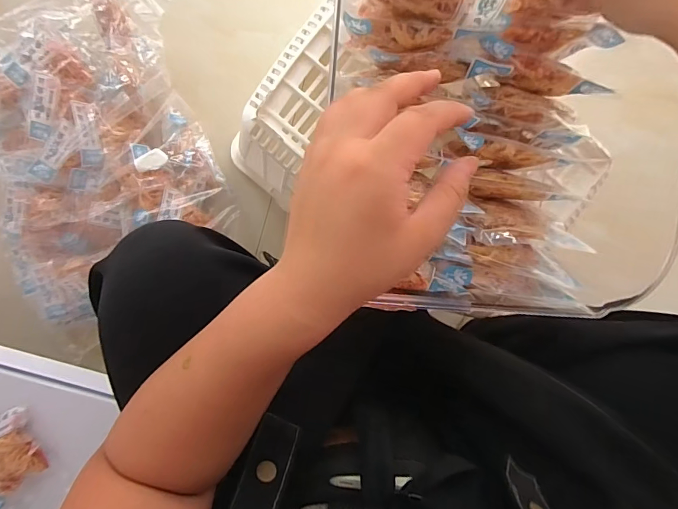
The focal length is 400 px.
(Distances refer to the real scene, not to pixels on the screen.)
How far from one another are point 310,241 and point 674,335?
0.317 meters

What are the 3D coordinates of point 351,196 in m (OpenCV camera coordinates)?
(0.005, -0.026, 0.180)

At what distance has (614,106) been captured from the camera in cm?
66.4

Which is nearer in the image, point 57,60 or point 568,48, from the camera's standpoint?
point 568,48

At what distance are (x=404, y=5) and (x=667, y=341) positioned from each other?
0.330 m

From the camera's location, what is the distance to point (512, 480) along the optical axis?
30.5cm

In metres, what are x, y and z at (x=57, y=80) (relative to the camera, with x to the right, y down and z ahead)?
(-0.385, -0.237, 0.506)

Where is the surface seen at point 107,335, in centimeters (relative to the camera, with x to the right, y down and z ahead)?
(-17.8, 6.1, 29.5)

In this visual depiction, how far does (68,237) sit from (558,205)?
2.070 ft

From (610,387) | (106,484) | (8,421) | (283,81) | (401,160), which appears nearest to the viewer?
(401,160)

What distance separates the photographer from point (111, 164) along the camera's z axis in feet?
1.725

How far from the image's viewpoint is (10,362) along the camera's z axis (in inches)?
31.72

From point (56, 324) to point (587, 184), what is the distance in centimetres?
73.0

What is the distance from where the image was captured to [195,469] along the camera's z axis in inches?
9.72

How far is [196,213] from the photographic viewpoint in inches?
22.28

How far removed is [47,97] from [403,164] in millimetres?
559

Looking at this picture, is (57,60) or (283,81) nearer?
(283,81)

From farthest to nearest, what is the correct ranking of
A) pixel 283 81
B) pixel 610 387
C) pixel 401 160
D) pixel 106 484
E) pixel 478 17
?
pixel 283 81 → pixel 610 387 → pixel 478 17 → pixel 106 484 → pixel 401 160

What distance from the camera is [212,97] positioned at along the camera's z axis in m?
0.605

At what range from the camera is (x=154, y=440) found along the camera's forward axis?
234 mm

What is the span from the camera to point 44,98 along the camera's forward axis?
0.500 metres

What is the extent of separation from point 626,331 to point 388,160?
0.980 ft

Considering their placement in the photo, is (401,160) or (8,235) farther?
(8,235)
